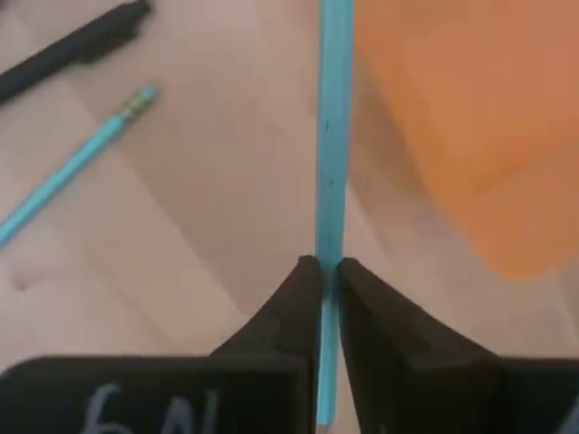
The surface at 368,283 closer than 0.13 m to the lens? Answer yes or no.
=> yes
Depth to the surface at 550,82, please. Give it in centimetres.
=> 20.7 cm
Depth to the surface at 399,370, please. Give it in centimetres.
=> 6.3 cm
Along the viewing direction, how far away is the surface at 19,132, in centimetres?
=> 18.8 cm
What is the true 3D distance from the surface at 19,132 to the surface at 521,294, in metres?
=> 0.309 m
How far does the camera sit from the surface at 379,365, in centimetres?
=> 7.3 cm
